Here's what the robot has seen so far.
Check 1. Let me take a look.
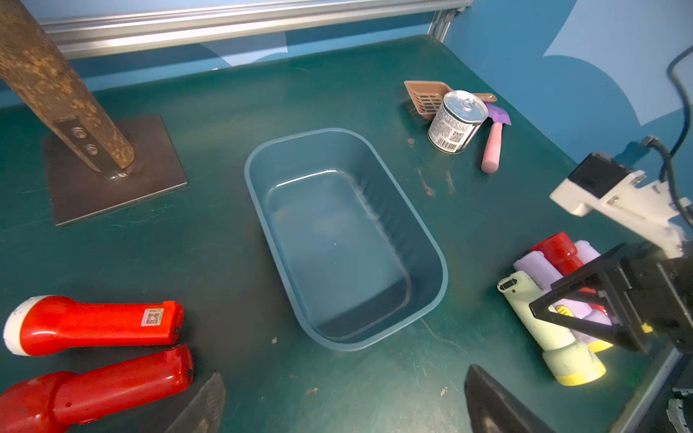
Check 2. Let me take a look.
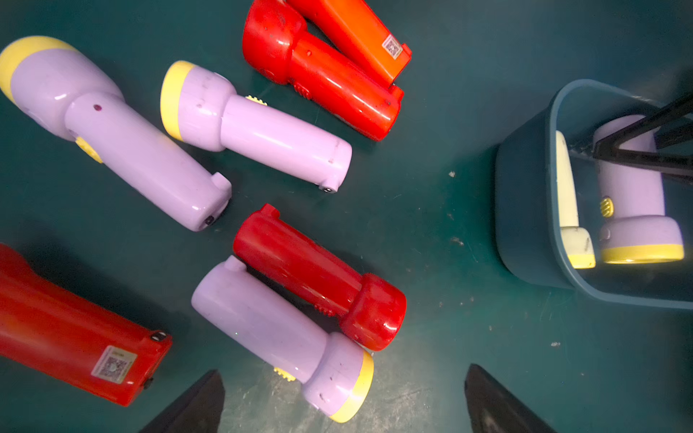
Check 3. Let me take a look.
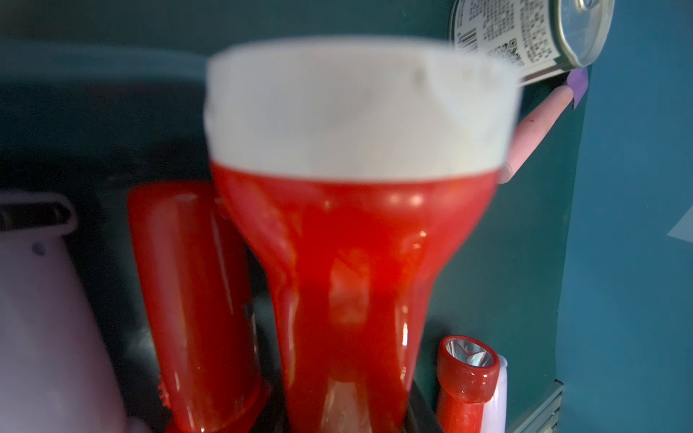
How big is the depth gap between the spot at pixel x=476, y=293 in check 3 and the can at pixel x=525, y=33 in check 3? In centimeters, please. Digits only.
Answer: 10
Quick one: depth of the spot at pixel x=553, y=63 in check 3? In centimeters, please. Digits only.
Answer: 14
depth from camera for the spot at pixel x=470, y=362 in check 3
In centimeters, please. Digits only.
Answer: 21
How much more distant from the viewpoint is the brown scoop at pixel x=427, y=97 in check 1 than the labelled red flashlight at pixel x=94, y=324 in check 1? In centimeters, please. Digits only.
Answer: 25
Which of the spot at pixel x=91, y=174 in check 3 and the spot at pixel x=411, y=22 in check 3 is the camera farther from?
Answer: spot at pixel x=411, y=22 in check 3
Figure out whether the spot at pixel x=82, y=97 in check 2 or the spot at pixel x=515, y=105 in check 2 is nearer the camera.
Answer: spot at pixel x=82, y=97 in check 2
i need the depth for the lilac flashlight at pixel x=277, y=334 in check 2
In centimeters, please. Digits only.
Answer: 15
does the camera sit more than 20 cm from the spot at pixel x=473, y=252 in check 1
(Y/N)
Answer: Y
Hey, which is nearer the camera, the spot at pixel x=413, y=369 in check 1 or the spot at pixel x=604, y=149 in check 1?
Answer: spot at pixel x=413, y=369 in check 1
